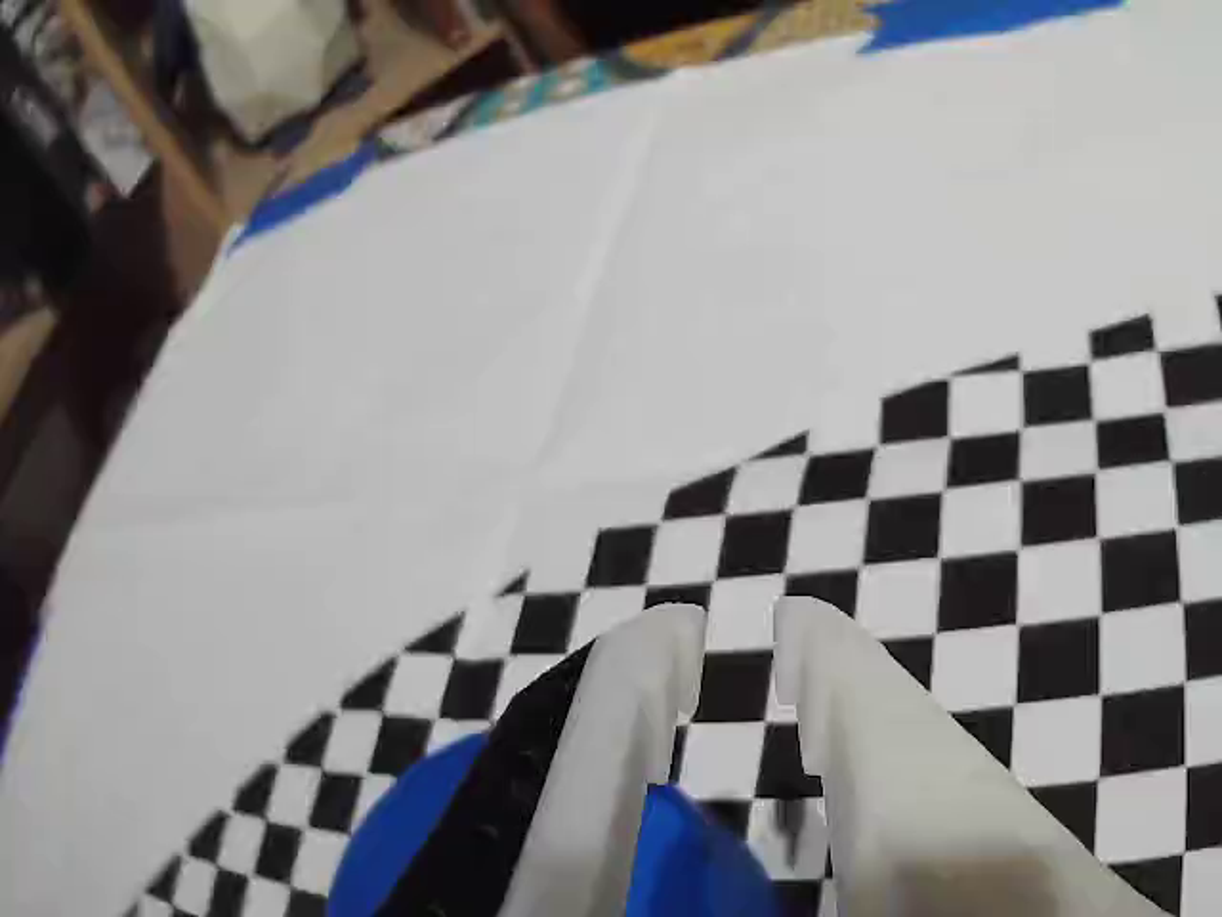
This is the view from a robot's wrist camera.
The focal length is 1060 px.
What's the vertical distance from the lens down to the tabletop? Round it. The camera is at 8 inches.
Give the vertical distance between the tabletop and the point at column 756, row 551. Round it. Its height is 0 inches.
